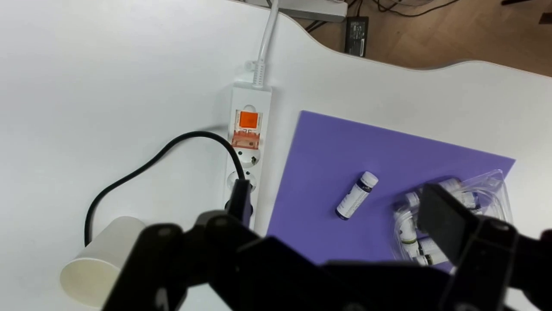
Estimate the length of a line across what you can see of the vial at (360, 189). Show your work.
True span ≈ 8.3 cm
Edge pixels: (339, 217), (373, 174)
Apparent span = √((373 - 339)² + (217 - 174)²) = 55 px
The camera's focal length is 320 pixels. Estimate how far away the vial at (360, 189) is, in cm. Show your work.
Distance from the camera = focal length · true span / apparent span = 320 · 8.3 / 55 = 48.3 cm
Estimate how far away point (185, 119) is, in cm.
42.9
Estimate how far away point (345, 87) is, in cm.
41.5
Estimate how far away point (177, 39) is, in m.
0.385
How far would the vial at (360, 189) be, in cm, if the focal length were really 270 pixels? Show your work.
Distance from the camera = focal length · true span / apparent span = 270 · 8.3 / 55 = 40.7 cm
